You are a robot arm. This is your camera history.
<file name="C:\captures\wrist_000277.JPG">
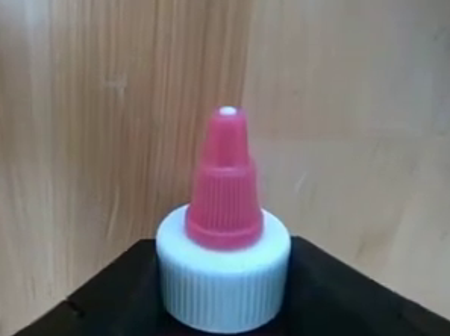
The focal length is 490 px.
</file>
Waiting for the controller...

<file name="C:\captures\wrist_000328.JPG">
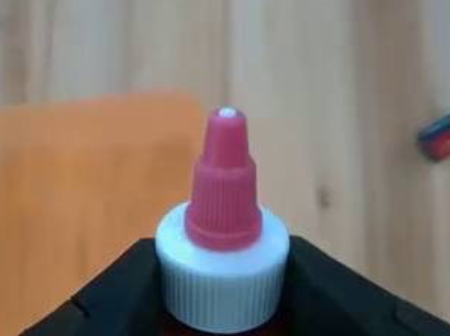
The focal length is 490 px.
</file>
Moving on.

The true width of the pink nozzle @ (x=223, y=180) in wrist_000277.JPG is 11 mm.
